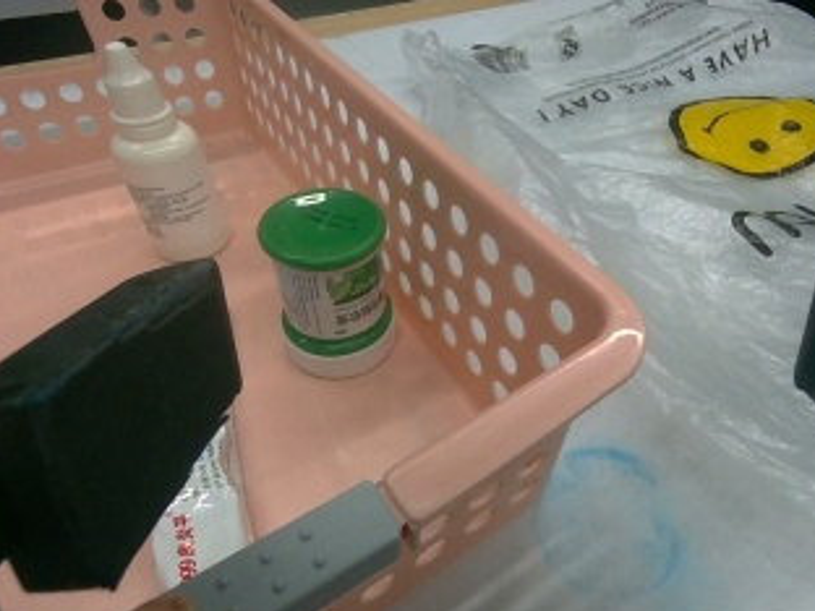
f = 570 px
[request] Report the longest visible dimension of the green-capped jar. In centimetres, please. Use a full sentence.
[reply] End to end, the green-capped jar spans about 6.4 cm.
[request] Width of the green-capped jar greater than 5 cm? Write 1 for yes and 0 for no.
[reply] 0
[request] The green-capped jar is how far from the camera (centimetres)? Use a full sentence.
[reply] Judging by eye, the green-capped jar is 17.7 cm from the camera.
